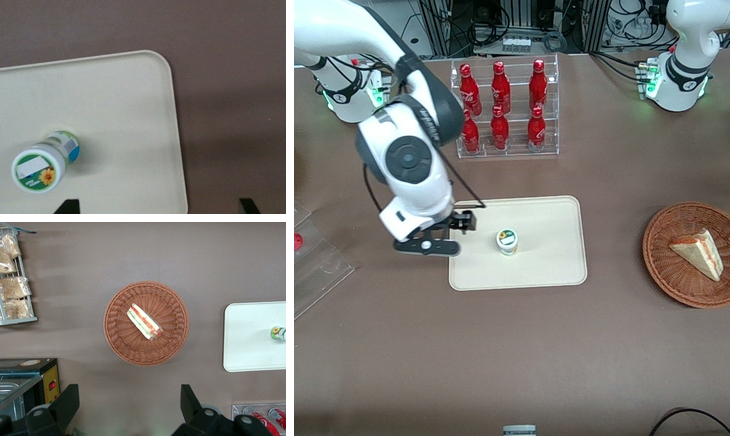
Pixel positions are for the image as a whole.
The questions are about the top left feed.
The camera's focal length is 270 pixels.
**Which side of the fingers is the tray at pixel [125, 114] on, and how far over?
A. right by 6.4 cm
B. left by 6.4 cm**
B.

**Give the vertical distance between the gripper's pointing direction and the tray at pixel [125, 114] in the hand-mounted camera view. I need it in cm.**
Up by 1.5 cm

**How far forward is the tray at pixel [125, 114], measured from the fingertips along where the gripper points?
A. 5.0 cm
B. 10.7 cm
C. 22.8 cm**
C.

